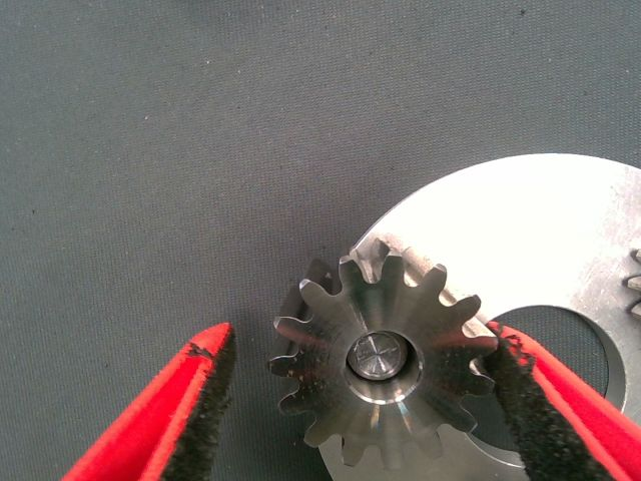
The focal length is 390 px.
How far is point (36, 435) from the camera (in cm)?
12.5
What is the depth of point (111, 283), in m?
0.119
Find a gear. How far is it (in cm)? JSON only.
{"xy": [384, 368], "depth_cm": 8.4}
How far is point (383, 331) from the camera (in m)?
0.081
